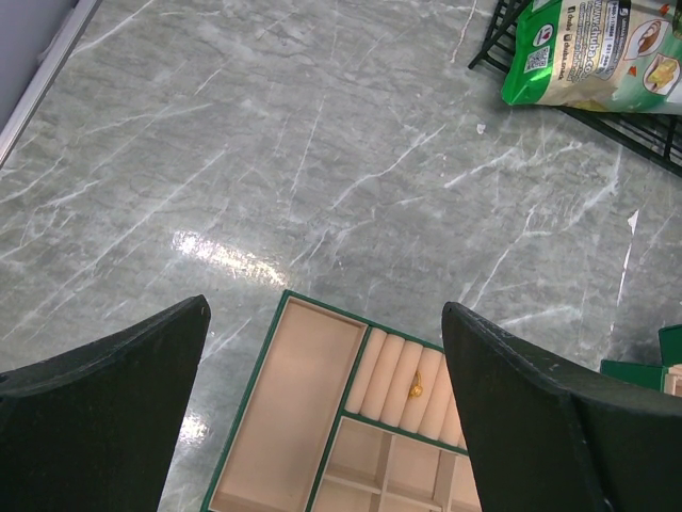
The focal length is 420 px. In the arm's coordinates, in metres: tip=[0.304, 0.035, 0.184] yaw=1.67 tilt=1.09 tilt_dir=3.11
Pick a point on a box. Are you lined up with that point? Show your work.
Box: at (346, 426)
Where the gripper would land if lowered vertically: (281, 322)
Offset right in the image: about 0.053 m
Offset up in the image: about -0.075 m
Image right, in the arm's axes = (cos(yaw), sin(yaw)) = (cos(1.67), sin(1.67)) = (-0.099, 0.995)
Image up, in the arm's axes = (-sin(yaw), cos(yaw)) = (-0.995, -0.099)
Move = offset right * image right + offset up * image up = 0.053 * (-0.099, 0.995) + (-0.075) * (-0.995, -0.099) = (0.069, 0.060) m
Goal = tip + move = (0.304, 0.035) + (0.069, 0.060) = (0.373, 0.095) m
Length of the move = sqrt(0.069^2 + 0.060^2) = 0.091 m
Lined up (within 0.02 m)? 0.091 >= 0.02, so no
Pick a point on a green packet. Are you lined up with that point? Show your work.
Green packet: at (600, 56)
Where the gripper would land if lowered vertically: (281, 322)
Offset right in the image: about 0.222 m
Offset up in the image: about 0.199 m
Image right, in the arm's axes = (cos(yaw), sin(yaw)) = (cos(1.67), sin(1.67)) = (-0.099, 0.995)
Image up, in the arm's axes = (-sin(yaw), cos(yaw)) = (-0.995, -0.099)
Move = offset right * image right + offset up * image up = 0.222 * (-0.099, 0.995) + 0.199 * (-0.995, -0.099) = (-0.220, 0.201) m
Goal = tip + move = (0.304, 0.035) + (-0.220, 0.201) = (0.084, 0.236) m
Length of the move = sqrt((-0.220)^2 + 0.201^2) = 0.298 m
Lined up (within 0.02 m)? 0.298 >= 0.02, so no
